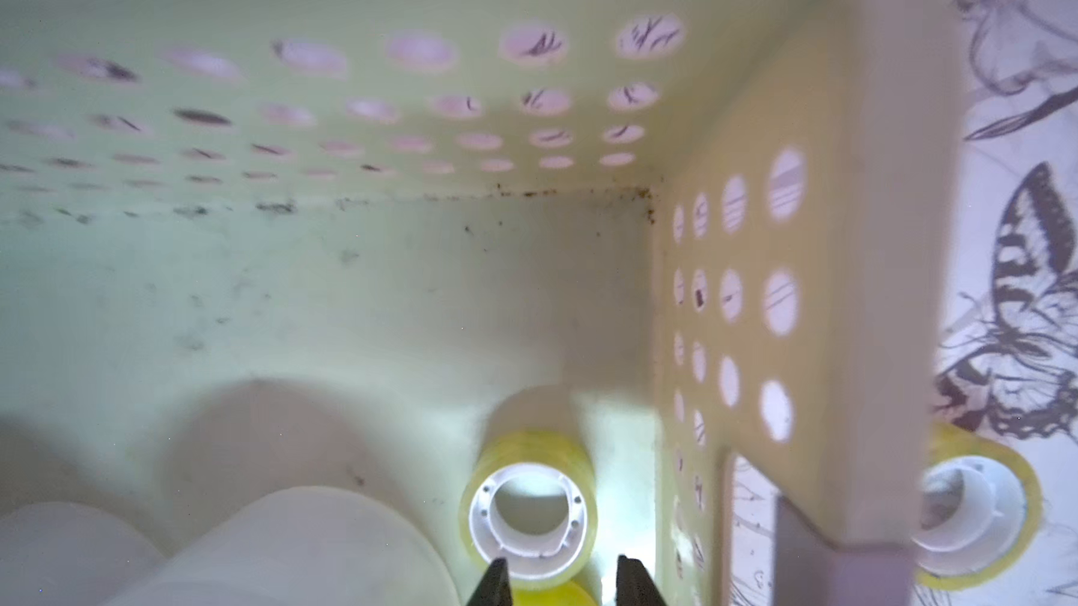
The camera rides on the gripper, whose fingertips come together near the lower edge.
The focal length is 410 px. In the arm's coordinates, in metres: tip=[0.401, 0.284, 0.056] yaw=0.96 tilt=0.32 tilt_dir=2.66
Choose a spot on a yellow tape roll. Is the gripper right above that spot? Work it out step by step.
Yellow tape roll: pixel (538, 456)
Spot straight below the gripper: (572, 515)
Error right in the picture ≈ -0.011 m
Error up in the picture ≈ 0.017 m
Picture right, in the arm's axes = (cos(yaw), sin(yaw)) = (cos(0.96), sin(0.96)) = (0.574, 0.819)
Picture up, in the arm's axes = (-sin(yaw), cos(yaw)) = (-0.819, 0.574)
Move = error right * picture right + error up * picture up = -0.011 * (0.574, 0.819) + 0.017 * (-0.819, 0.574) = (-0.020, 0.001) m
Target = tip + move = (0.401, 0.284) + (-0.020, 0.001) = (0.381, 0.285) m
Distance to move = sqrt((-0.020)^2 + 0.001^2) = 0.02002 m
Lined up (within 0.02 m)? 0.02002 >= 0.02, so no
